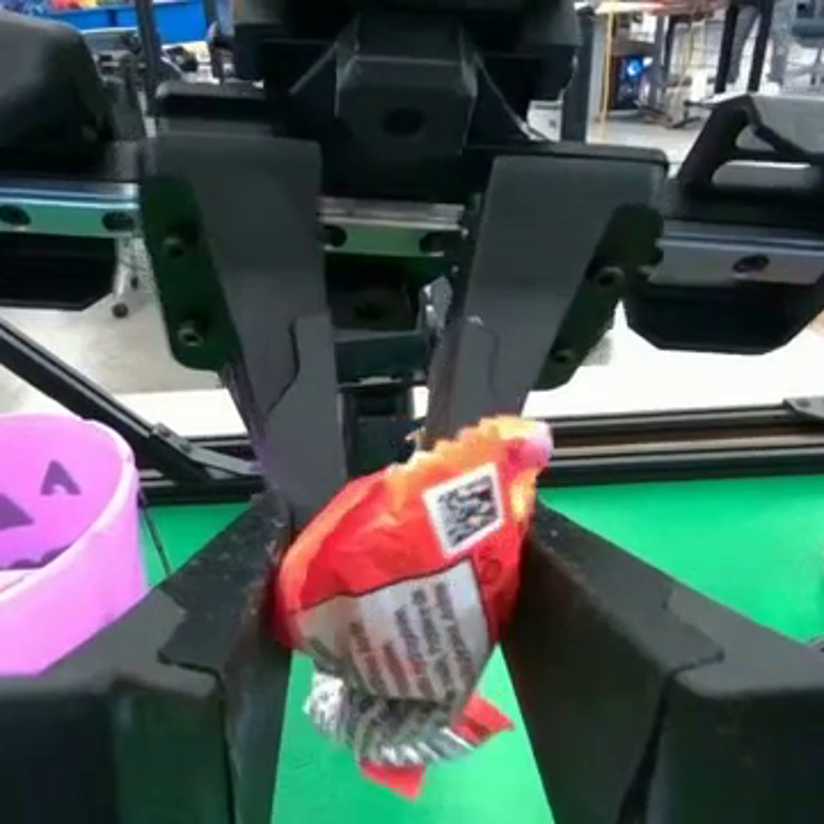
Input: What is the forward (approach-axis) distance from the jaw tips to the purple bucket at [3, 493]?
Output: 11.9 inches
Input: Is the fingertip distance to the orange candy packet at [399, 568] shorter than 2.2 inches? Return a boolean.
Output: true
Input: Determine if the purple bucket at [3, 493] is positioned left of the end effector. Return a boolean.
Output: true
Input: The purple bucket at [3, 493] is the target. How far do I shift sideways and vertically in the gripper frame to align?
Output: 7.8 inches to the left, then 5.8 inches down
